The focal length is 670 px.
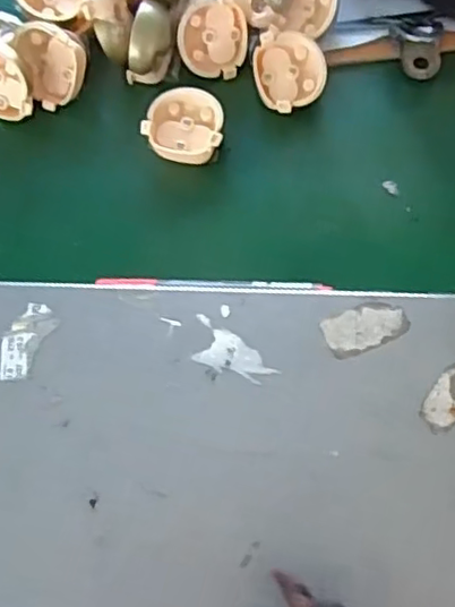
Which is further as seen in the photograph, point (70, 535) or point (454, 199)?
point (454, 199)

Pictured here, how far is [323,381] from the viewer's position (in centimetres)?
36.9

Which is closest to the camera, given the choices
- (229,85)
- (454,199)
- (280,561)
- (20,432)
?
(280,561)

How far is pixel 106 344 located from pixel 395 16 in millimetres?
312

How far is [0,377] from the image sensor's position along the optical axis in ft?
1.255

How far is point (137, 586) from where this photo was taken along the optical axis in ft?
1.090

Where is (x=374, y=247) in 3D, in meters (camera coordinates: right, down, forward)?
(0.096, -0.035, 0.430)

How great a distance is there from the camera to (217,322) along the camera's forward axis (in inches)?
15.24

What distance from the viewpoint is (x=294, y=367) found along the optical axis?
1.225 ft

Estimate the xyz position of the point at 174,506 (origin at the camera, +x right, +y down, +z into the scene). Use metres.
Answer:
(-0.027, 0.107, 0.344)

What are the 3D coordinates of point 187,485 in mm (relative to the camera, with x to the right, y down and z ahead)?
(-20, 97, 347)

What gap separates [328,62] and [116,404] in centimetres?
27.5

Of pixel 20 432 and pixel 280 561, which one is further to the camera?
pixel 20 432

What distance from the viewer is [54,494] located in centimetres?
35.6

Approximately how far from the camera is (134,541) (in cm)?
34.1

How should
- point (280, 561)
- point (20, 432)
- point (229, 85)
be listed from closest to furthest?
point (280, 561) < point (20, 432) < point (229, 85)

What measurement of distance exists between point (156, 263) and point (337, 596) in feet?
0.763

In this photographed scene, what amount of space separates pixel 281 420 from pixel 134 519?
93 millimetres

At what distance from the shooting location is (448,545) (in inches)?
12.93

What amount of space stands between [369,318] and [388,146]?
0.461 feet

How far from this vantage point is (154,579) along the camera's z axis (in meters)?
0.333

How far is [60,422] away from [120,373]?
0.137 ft

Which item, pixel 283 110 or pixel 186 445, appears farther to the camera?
pixel 283 110
